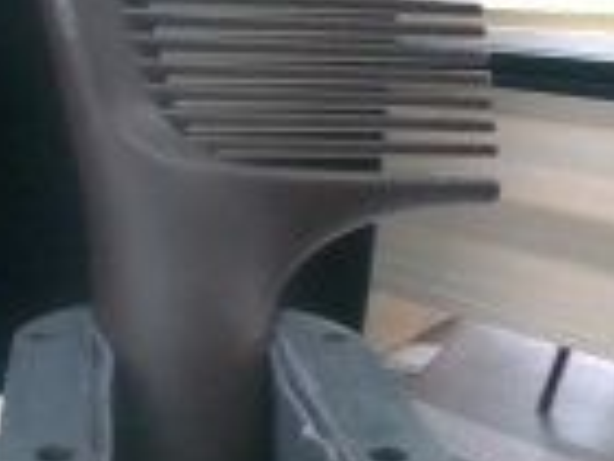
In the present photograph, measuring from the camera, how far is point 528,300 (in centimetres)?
161.1

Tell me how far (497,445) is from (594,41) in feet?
2.90

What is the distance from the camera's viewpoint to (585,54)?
1.07m

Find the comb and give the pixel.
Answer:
(265, 72)

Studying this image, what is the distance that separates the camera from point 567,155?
1.51 m

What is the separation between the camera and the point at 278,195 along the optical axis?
3.28 inches

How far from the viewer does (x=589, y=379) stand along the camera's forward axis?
206.2cm

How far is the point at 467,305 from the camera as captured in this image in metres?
1.69

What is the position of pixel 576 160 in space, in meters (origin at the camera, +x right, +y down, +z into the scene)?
(0.374, -0.095, 1.506)

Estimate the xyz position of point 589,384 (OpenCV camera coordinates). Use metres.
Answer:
(0.549, 0.313, 2.049)

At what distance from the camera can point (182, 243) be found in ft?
0.27

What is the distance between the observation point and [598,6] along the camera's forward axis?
57.80 inches

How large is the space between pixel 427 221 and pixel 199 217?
5.364ft
